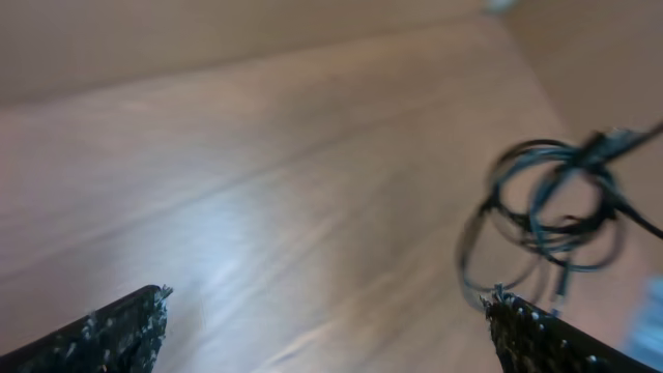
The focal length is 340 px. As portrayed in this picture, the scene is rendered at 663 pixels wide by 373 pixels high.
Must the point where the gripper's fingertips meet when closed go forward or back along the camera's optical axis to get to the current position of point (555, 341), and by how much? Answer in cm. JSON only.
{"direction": "back", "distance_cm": 2.6}

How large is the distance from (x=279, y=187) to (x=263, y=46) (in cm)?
21.7

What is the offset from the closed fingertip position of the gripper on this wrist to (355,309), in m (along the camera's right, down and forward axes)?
(0.033, 0.132, 0.361)

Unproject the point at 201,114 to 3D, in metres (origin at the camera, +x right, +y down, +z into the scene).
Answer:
(-0.172, -0.095, 0.440)

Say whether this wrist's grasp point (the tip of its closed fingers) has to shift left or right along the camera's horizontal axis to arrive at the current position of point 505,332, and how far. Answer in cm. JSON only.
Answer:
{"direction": "right", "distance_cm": 4.6}

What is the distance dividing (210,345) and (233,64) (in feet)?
1.212

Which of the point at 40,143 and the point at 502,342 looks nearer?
the point at 502,342

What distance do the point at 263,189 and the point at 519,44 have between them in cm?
83.0

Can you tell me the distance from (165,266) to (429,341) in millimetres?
376

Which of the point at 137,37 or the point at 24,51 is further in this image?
the point at 137,37

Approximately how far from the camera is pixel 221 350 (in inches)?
14.48

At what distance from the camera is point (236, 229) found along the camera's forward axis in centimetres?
41.6

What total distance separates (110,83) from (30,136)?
0.101m

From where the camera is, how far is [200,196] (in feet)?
1.339

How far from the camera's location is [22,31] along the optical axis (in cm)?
29.0

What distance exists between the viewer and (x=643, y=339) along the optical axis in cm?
93.0

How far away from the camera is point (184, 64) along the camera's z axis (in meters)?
0.443

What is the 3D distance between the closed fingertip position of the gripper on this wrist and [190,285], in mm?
329

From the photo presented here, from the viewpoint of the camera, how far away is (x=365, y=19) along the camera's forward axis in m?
0.589

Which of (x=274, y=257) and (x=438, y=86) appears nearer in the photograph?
(x=274, y=257)

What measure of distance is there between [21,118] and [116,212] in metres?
0.136

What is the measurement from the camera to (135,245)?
1.187 feet

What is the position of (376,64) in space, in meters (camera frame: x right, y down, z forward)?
(0.081, -0.225, 0.620)

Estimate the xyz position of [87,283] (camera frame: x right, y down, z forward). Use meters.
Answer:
(-0.245, 0.096, 0.333)

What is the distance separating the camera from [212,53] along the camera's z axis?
1.486ft

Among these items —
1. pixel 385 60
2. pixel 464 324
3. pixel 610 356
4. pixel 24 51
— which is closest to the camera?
pixel 610 356

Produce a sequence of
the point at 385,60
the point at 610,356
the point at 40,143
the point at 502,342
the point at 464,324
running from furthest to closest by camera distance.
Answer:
the point at 385,60 > the point at 464,324 > the point at 40,143 > the point at 502,342 > the point at 610,356
